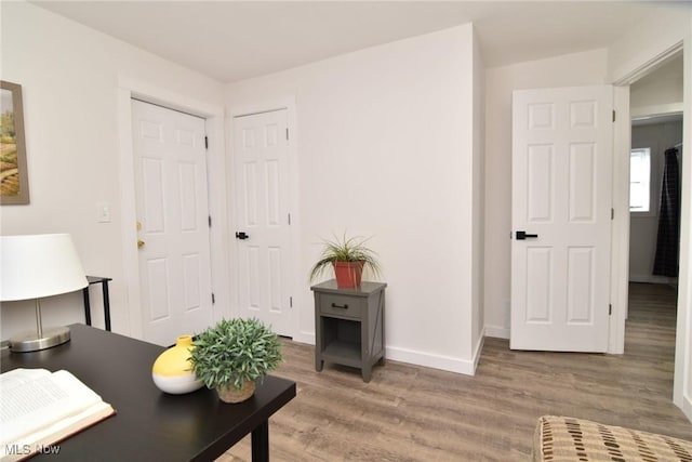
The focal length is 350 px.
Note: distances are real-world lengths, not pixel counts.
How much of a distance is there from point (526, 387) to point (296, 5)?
2754mm

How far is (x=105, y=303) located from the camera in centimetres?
220

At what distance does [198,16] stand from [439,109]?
168cm

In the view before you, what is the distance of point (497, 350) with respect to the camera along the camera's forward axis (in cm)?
283

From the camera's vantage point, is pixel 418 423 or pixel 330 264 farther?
pixel 330 264

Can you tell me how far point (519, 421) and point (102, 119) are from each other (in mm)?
3173

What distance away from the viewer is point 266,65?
2.94 m

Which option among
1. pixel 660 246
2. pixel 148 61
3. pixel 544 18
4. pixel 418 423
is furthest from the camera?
pixel 660 246

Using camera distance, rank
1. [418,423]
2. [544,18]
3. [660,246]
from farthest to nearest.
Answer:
[660,246] > [544,18] > [418,423]

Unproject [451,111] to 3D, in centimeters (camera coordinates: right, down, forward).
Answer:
(72, -82, 240)

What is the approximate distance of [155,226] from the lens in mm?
2820

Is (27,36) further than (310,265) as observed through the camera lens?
No

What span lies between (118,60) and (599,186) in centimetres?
365

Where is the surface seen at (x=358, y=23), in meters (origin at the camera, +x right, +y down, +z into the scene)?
(0.08, -1.37, 2.30)

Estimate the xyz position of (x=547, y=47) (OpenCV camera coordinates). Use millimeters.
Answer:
(1541, -1405, 2666)

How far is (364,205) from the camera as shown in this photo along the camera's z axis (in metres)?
2.74

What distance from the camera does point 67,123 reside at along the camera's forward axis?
2189 mm

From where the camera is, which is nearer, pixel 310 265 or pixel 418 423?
pixel 418 423

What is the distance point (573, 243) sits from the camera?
2713 millimetres

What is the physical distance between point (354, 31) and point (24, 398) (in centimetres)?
251

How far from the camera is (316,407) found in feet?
6.68

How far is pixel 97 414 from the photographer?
2.53 feet

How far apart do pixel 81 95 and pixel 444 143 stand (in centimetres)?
242
